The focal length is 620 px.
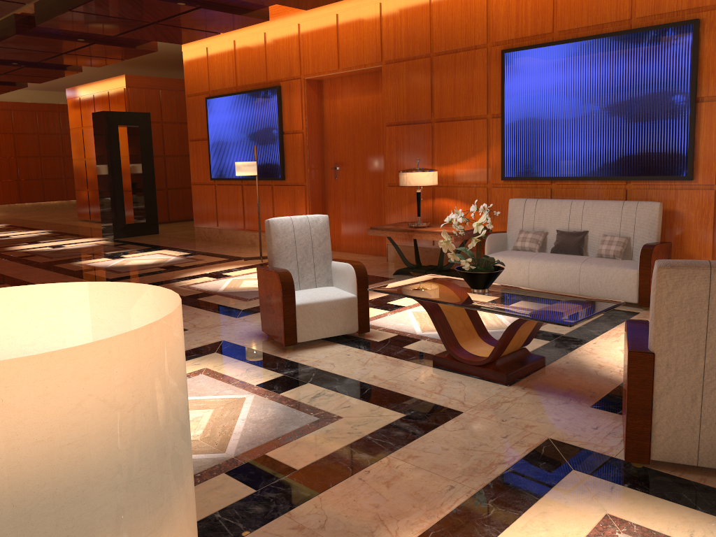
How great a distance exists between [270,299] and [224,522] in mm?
2447

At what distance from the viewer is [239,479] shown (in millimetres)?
2794

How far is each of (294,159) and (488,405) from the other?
6.66m

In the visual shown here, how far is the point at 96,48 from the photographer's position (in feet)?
32.2

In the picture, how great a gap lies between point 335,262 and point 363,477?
8.40ft

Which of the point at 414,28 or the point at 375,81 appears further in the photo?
the point at 375,81

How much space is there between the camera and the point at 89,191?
16.1 metres

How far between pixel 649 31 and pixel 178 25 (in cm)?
583

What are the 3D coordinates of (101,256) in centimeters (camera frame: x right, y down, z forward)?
(-410, 21, 989)

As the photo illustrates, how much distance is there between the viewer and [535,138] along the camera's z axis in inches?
267

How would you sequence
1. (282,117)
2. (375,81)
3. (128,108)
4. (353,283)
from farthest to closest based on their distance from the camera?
1. (128,108)
2. (282,117)
3. (375,81)
4. (353,283)

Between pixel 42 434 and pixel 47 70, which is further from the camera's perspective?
pixel 47 70

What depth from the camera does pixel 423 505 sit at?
2.54 meters

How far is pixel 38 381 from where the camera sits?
0.48 meters

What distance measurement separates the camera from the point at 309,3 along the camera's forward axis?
7.42 m

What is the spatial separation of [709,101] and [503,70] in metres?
2.13

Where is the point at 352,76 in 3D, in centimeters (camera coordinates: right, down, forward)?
(-9, -244, 906)

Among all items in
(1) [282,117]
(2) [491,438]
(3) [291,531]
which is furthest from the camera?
(1) [282,117]

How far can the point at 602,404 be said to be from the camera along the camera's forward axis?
3504 millimetres

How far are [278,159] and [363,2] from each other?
2.74 metres

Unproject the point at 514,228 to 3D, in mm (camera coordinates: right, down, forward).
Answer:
(1722, -161, 6795)

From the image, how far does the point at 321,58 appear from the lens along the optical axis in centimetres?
893

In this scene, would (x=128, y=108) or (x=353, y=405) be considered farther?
(x=128, y=108)
